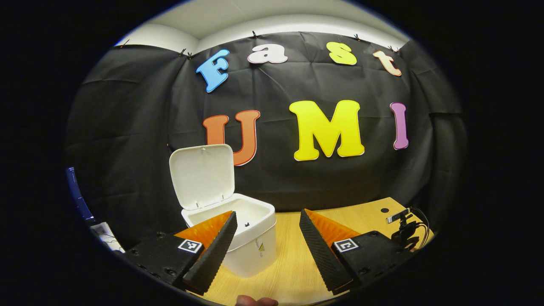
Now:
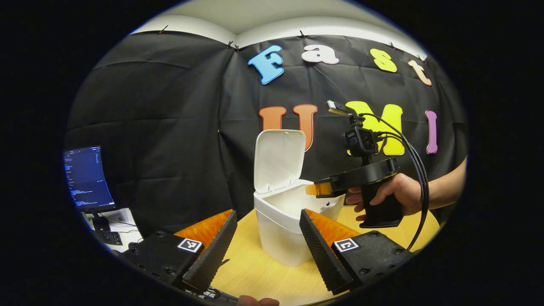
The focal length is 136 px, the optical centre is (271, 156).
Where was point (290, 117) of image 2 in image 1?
[233, 126]
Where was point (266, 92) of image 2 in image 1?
[210, 100]
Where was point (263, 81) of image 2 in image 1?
[208, 89]
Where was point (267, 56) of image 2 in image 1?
[214, 62]
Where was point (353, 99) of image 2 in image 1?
[299, 99]
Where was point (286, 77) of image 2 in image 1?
[230, 82]
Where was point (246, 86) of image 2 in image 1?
[192, 96]
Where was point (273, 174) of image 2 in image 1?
[199, 190]
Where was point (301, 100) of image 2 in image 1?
[244, 106]
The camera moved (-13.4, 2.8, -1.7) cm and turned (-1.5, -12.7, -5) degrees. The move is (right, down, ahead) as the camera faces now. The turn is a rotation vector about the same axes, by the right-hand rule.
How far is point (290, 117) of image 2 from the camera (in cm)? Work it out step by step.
Same point in image 1: (233, 126)
Lens distortion: too large to triangulate
Estimated depth ≈ 67.8 cm
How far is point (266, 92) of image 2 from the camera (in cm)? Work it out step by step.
Same point in image 1: (210, 100)
Lens distortion: too large to triangulate
Estimated depth ≈ 71.2 cm
